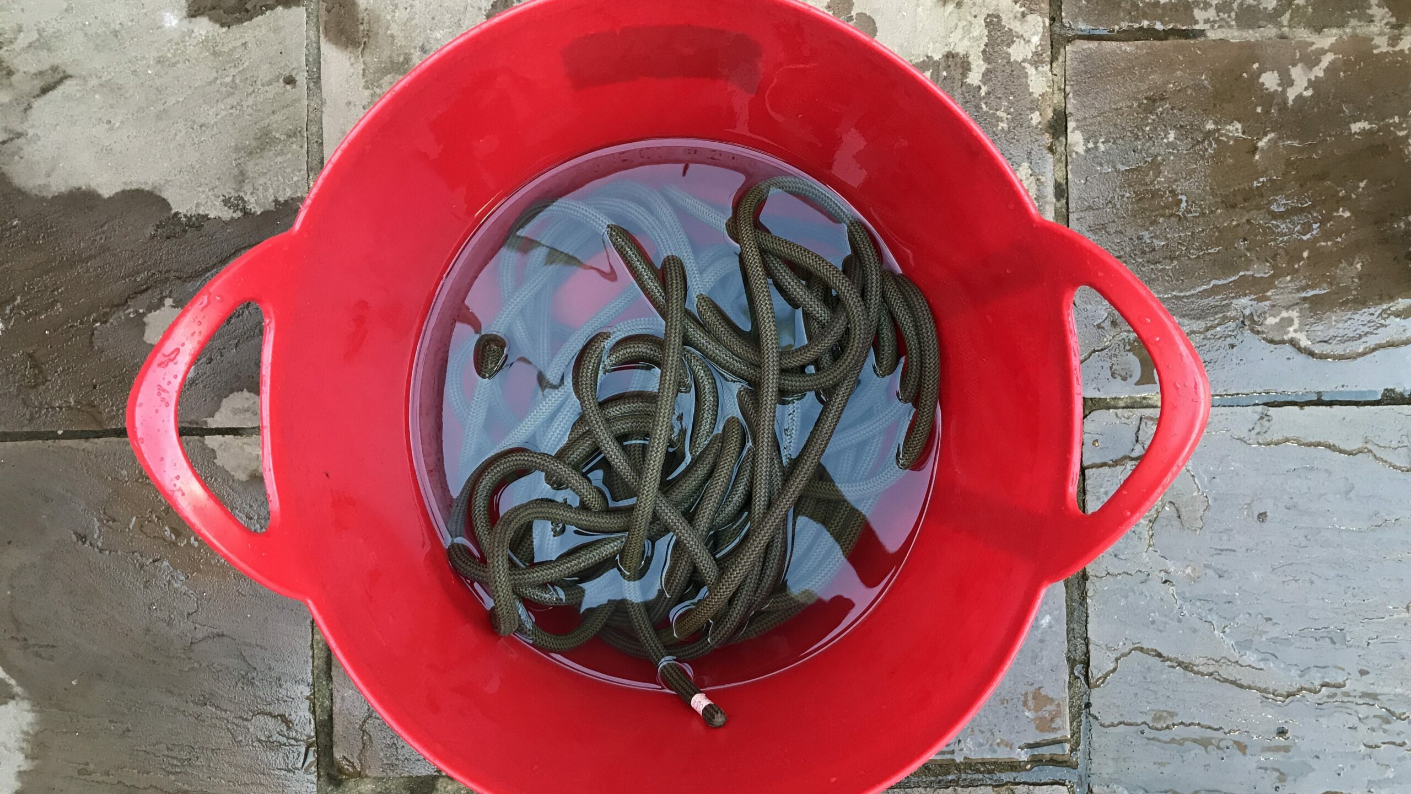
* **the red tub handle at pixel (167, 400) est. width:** 6.5 centimetres
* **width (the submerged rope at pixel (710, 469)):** 27.1 centimetres
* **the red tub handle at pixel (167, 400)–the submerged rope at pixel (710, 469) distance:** 29.4 centimetres
